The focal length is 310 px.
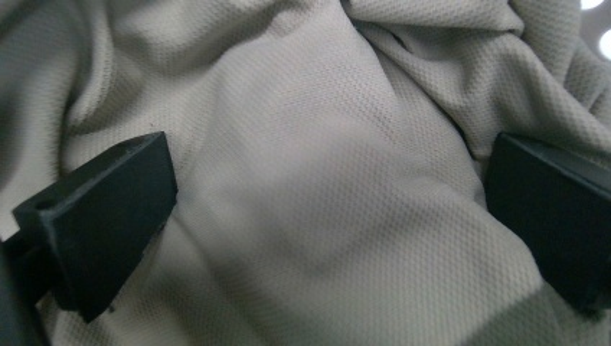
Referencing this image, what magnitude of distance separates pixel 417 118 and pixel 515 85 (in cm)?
2.3

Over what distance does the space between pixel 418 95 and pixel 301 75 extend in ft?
0.107

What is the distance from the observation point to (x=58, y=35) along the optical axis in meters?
0.070

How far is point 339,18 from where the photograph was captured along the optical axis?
7.8 centimetres

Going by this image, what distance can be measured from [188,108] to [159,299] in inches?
1.94

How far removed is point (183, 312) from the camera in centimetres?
7.8

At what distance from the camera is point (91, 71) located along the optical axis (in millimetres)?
75

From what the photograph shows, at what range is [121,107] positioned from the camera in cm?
7.2

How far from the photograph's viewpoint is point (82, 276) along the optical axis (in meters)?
0.060

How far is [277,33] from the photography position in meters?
0.078

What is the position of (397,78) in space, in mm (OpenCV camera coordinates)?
(25, -26, 85)

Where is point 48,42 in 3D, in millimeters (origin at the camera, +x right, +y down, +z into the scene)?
(-57, -29, 69)

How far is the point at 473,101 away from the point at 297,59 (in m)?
0.044

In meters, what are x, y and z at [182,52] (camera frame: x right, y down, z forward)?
(-0.030, -0.030, 0.076)

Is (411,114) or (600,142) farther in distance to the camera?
(411,114)

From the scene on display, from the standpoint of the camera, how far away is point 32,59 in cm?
6.9

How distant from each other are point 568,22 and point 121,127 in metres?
0.106

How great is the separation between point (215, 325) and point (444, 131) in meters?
0.077

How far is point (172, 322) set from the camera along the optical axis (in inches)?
3.12
